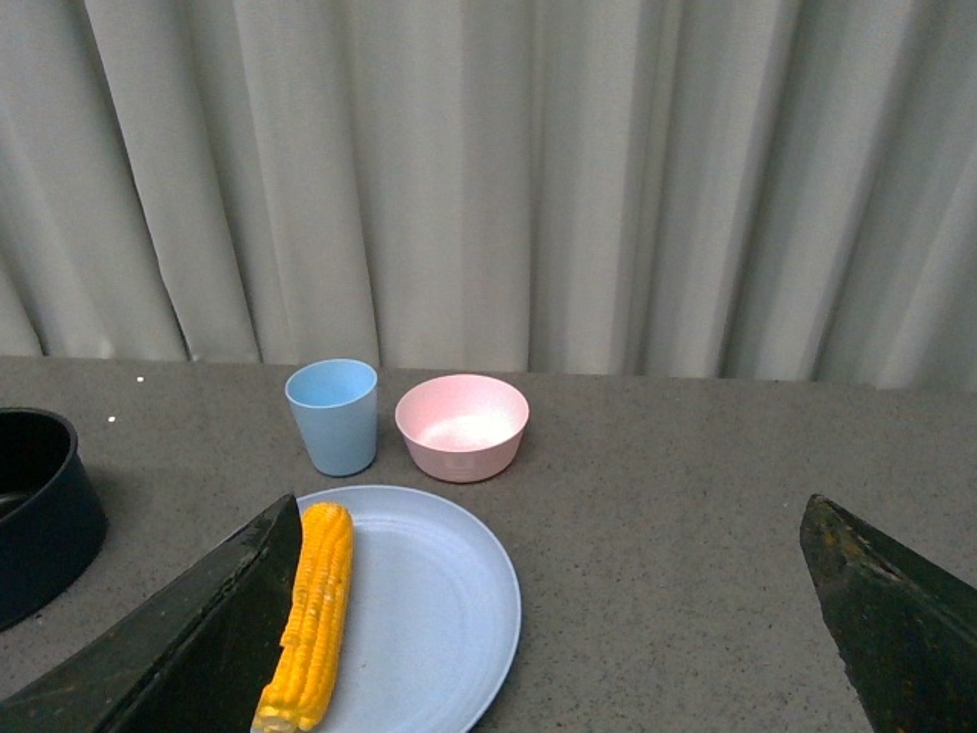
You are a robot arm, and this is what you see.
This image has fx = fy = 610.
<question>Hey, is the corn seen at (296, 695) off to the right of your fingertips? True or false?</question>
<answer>False.</answer>
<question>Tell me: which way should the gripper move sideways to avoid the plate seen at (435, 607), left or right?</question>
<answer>right</answer>
